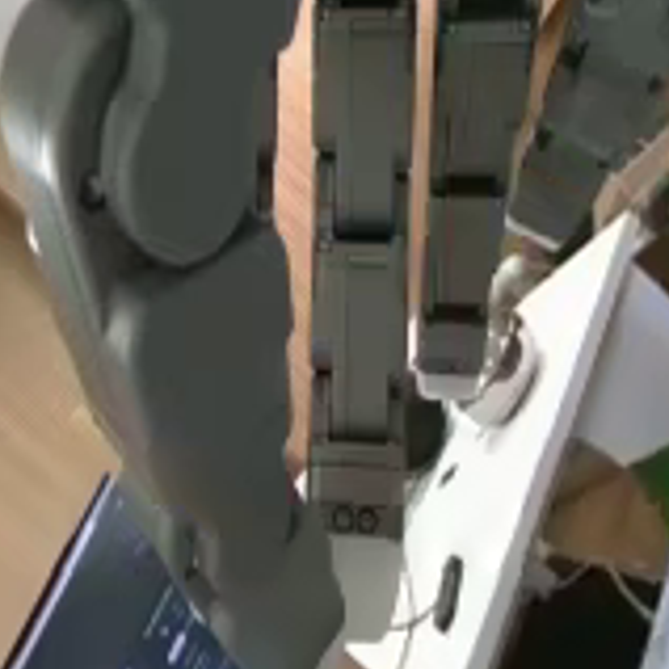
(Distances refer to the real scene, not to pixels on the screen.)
**Measure the straight-line distance from pixel 616,414 to pixel 460,456. No need to be exact.**
21 centimeters

**How far back is pixel 641,241 relative to pixel 473,532, as seen by the camera? No need to be exact.**
132 centimeters

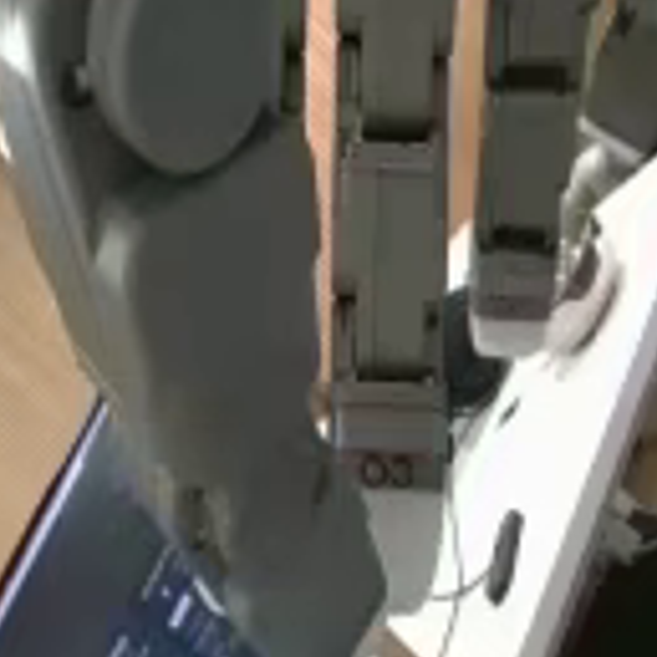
**Measure the straight-line distance from pixel 532,516 to pixel 532,466. No need to be exact.**
6 centimeters

**How far back is pixel 2,532 relative to pixel 532,466, as seen by the camera? No need to be exact.**
184 centimeters

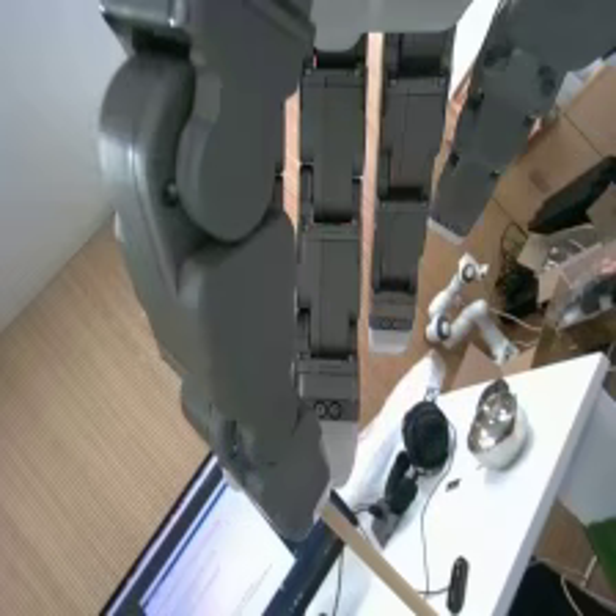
**Measure the straight-line distance from the white table at pixel 468,515 to pixel 441,529. No need to be exact.**
7 centimeters

